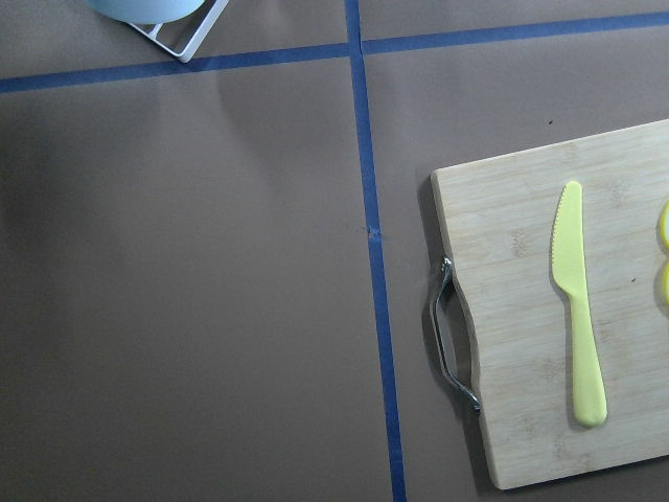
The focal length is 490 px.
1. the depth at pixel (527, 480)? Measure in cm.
34.6 centimetres
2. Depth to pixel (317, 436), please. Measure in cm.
35.7 centimetres
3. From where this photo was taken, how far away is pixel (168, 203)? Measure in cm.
34.8 centimetres
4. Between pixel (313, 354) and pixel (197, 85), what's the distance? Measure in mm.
210 millimetres
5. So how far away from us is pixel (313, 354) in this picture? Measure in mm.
354 millimetres
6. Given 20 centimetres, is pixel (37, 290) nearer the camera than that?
no
